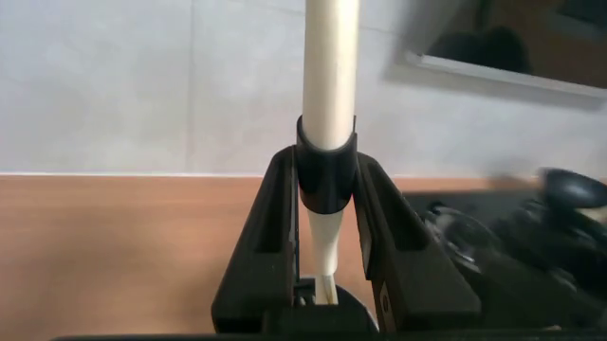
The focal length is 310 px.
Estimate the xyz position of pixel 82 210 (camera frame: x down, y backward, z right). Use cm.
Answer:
(6.9, -56.6, -41.1)

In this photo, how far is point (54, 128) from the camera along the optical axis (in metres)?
0.618

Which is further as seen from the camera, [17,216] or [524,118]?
[524,118]

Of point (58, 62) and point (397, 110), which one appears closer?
point (58, 62)

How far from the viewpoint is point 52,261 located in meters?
0.480

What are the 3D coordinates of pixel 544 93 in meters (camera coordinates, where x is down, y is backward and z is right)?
(-0.235, -0.878, 0.706)

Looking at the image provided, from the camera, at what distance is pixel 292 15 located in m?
0.611

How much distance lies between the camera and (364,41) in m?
0.674

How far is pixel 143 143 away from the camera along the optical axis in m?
0.699

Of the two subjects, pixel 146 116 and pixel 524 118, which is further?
pixel 524 118

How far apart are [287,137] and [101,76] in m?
0.425

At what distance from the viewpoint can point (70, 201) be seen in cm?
57.4

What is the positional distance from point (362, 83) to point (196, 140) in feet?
1.386

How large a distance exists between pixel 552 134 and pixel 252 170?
39.39 inches

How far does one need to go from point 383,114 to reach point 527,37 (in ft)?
1.121

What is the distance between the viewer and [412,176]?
34.78 inches

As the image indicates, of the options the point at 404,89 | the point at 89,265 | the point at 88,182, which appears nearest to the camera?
the point at 89,265

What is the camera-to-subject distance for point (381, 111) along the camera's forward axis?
2.659 feet

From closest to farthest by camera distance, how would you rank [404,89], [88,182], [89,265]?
[89,265], [88,182], [404,89]

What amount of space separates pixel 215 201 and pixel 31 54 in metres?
0.417

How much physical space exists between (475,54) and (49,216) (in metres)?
0.937

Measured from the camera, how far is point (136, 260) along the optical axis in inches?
20.64

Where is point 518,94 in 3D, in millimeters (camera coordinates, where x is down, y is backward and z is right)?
(-230, -870, 622)
